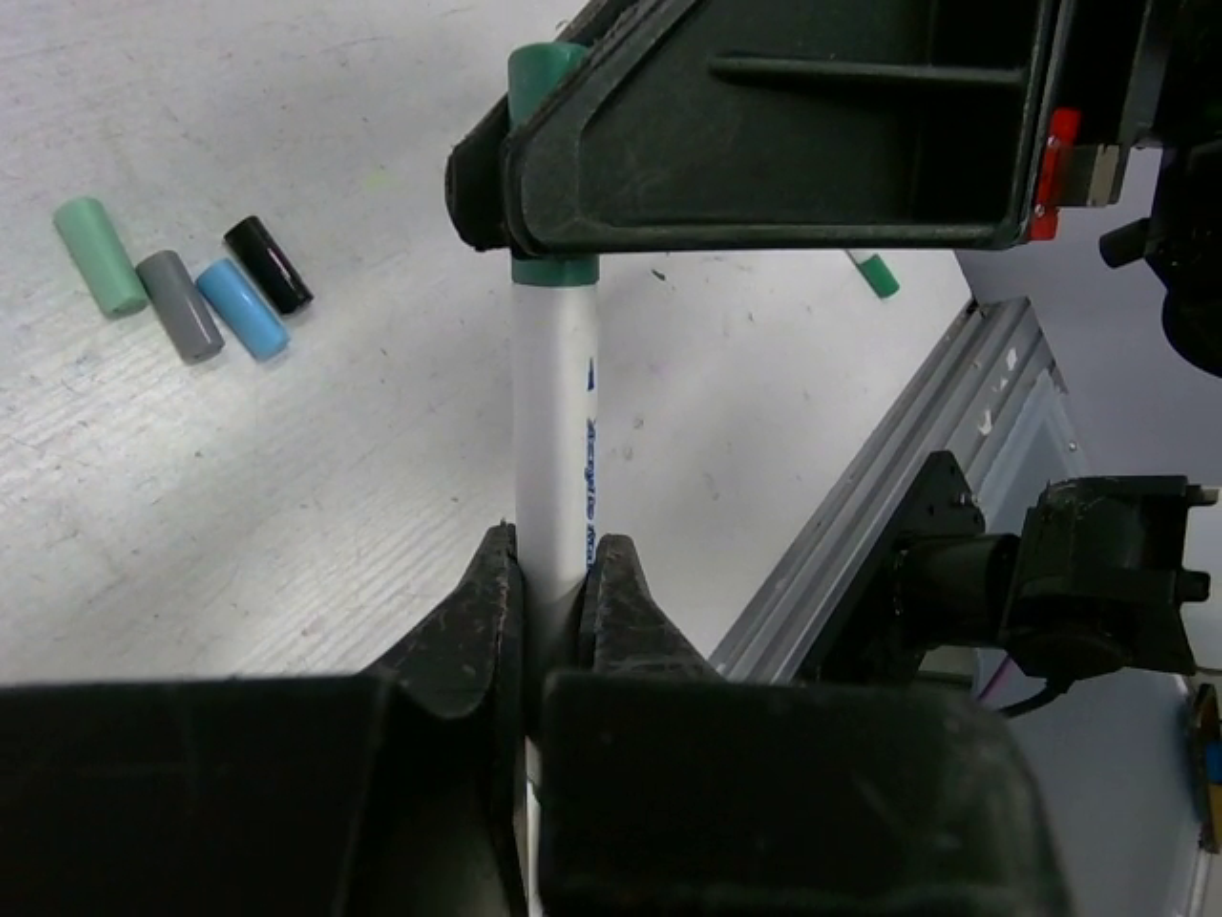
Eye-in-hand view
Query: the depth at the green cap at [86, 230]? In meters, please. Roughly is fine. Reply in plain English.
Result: The range from the camera to the green cap at [86, 230] is 0.21 metres.
